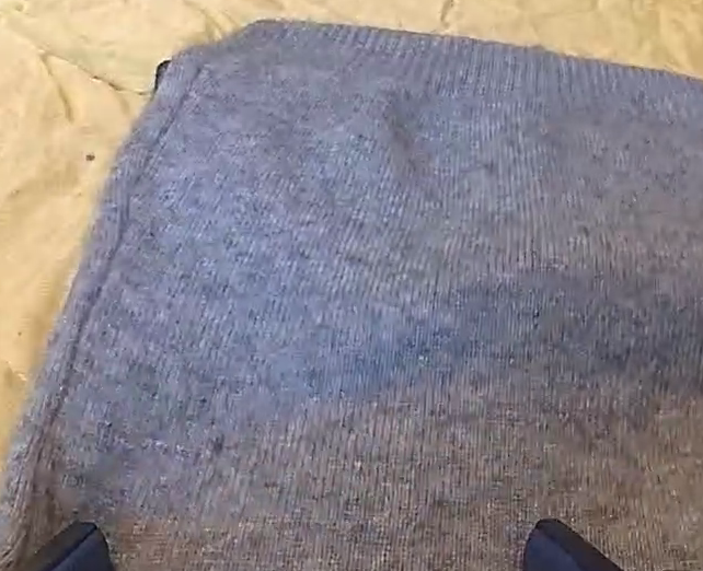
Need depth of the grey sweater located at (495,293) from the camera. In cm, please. About 19.3 cm.
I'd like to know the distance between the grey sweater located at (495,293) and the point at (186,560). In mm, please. Just about 95 mm.
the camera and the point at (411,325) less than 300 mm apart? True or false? true
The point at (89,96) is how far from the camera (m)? It's roughly 0.291 m from the lens.
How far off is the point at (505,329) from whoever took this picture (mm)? About 186 mm.
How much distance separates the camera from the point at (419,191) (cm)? Roughly 22.3 cm from the viewpoint.
